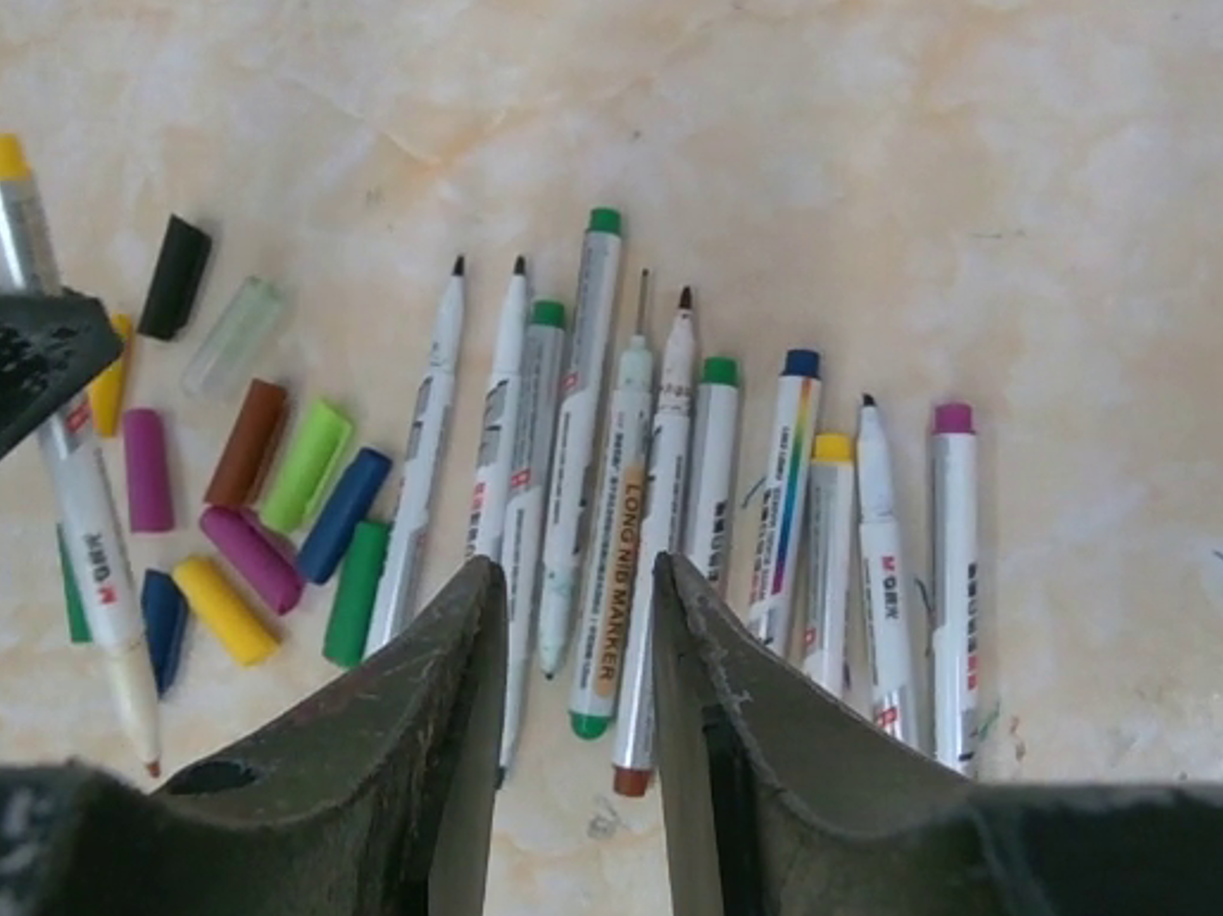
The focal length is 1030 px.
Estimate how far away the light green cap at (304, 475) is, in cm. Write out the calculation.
Real span ≈ 4.1 cm
Edge pixels: (277, 532), (336, 410)
Span in pixels = √((336 - 277)² + (532 - 410)²) = 136 px
Distance from the camera = focal length · real span / span in pixels = 1030 · 4.1 / 136 = 31.1 cm
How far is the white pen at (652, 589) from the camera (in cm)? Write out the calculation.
Real span ≈ 13.5 cm
Edge pixels: (627, 796), (689, 288)
Span in pixels = √((689 - 627)² + (796 - 288)²) = 512 px
Distance from the camera = focal length · real span / span in pixels = 1030 · 13.5 / 512 = 27.2 cm
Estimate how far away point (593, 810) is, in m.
0.275
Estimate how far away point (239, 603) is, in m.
0.315
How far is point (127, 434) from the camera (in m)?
0.334
